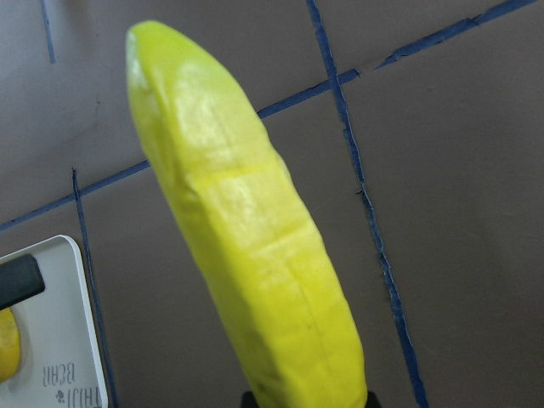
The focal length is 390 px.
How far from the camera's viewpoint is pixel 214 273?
0.431ft

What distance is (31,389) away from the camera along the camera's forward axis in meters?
0.615

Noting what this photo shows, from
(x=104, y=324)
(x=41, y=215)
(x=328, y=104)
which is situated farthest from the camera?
(x=41, y=215)

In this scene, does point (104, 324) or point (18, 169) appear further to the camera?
point (18, 169)

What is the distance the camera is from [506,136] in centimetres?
32.2

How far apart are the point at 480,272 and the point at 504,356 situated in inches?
2.77

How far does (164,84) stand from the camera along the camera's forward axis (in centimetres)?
13.0

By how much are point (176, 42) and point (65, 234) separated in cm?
52.8

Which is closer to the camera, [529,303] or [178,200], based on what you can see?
[178,200]

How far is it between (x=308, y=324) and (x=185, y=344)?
38.9 centimetres

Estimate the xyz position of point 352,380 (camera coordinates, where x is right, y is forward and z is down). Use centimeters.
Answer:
(2.7, 13.4, 6.1)

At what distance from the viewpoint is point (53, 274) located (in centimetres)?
59.1

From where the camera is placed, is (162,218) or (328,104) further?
(162,218)

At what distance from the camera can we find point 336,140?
38.9 centimetres

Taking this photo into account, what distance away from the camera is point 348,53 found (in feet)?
1.258

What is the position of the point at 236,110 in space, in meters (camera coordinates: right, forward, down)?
(-0.013, 0.143, -0.033)

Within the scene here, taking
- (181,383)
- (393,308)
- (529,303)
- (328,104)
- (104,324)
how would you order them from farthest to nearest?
(104,324)
(181,383)
(328,104)
(393,308)
(529,303)

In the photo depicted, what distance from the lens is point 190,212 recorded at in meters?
0.130

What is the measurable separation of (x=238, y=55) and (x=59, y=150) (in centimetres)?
32.8

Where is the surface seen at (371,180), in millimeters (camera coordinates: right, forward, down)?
(94, 372, -21)

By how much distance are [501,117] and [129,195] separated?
1.410 feet

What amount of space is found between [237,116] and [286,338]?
7.8 cm

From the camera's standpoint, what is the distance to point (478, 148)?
1.087ft
